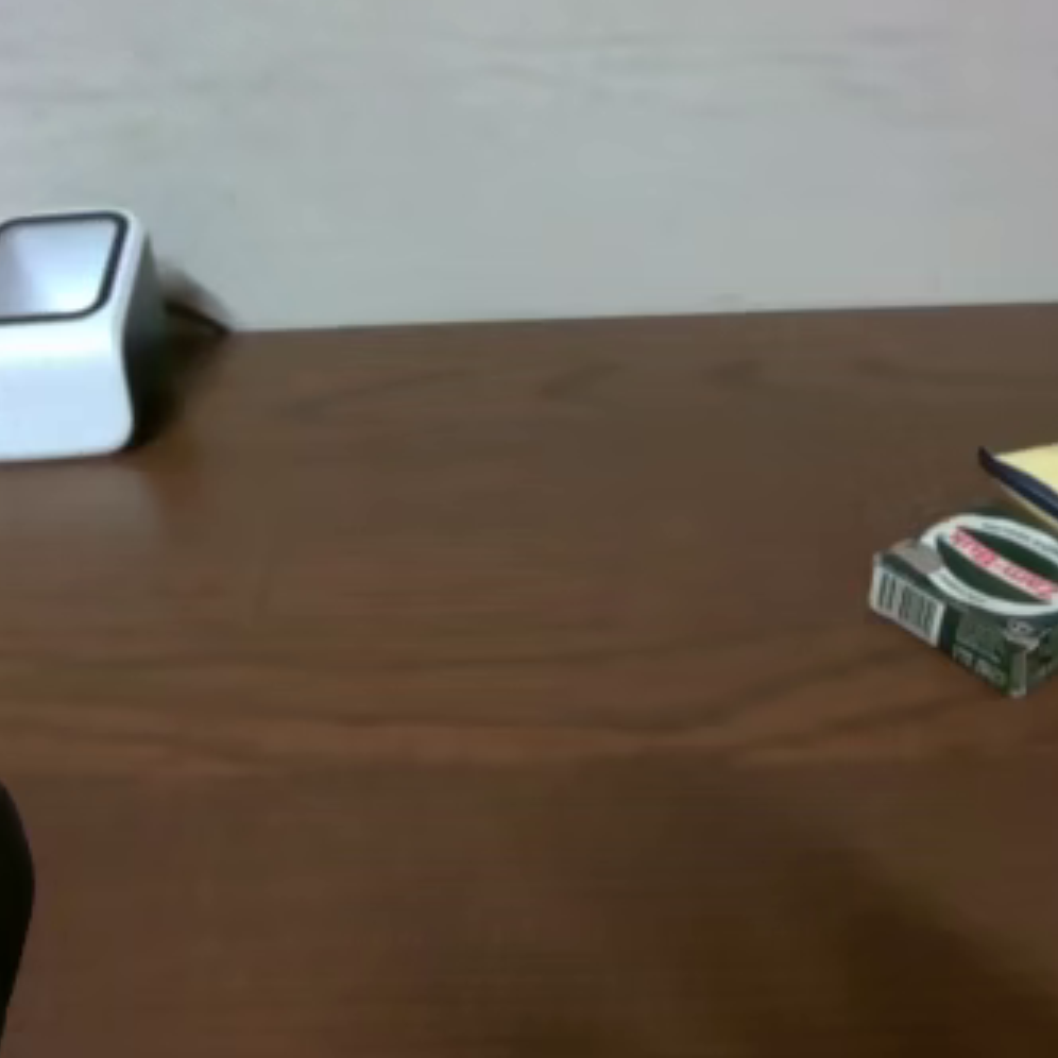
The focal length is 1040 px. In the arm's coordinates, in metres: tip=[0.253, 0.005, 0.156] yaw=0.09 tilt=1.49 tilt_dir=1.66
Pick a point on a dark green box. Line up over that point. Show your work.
Dark green box: at (992, 591)
Where the gripper would land: below the picture
Gap right in the picture ≈ 0.149 m
Gap up in the picture ≈ 0.220 m
Picture right, in the arm's axes = (cos(yaw), sin(yaw)) = (cos(0.09), sin(0.09)) = (0.996, 0.090)
Picture up, in the arm's axes = (-sin(yaw), cos(yaw)) = (-0.090, 0.996)
Move = gap right × picture right + gap up × picture up = 0.149 × (0.996, 0.090) + 0.220 × (-0.090, 0.996) = (0.129, 0.233) m
New position = tip + move = (0.253, 0.005) + (0.129, 0.233) = (0.382, 0.238) m
Length of the move = √(0.129² + 0.233²) = 0.266 m
Lined up already (within 0.02 m)? 0.266 ≥ 0.02, so no
